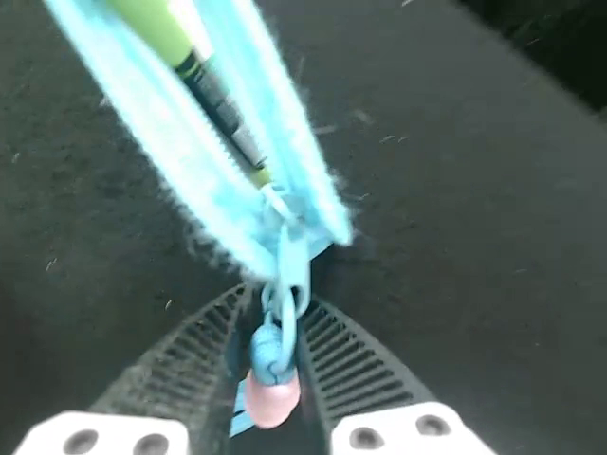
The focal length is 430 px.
Q: Is the pink bead located at (271, 397) nearer to the camera than the spot at (447, 107), or the other way round?
A: It looks like the pink bead located at (271, 397) is nearer.
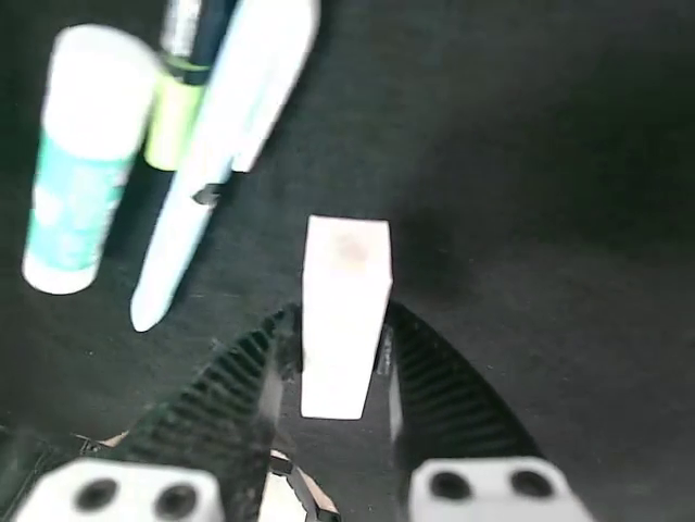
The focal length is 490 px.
Q: Is the spot at (150, 497) nearer to the camera than the white eraser located at (344, 315), or the other way round?
A: It looks like the spot at (150, 497) is nearer.
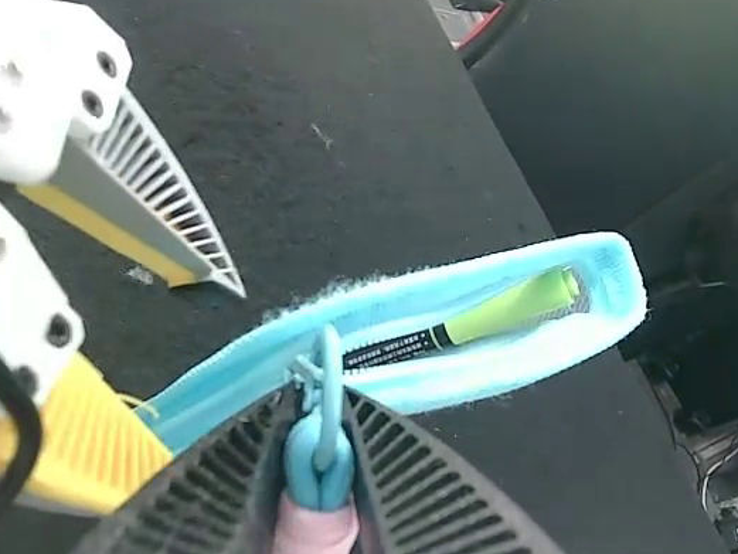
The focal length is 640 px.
Q: Is the spot at (731, 122) nearer to the camera than the spot at (465, 512), or the other way round?
A: It looks like the spot at (465, 512) is nearer.
